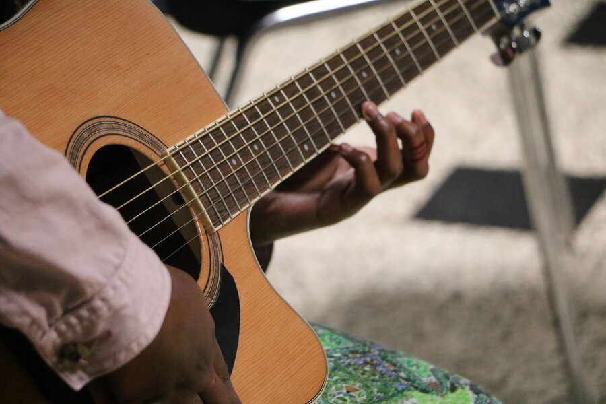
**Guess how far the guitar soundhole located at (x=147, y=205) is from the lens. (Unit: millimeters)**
590 millimeters

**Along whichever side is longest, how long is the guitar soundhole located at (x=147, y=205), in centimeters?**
9.6 centimeters

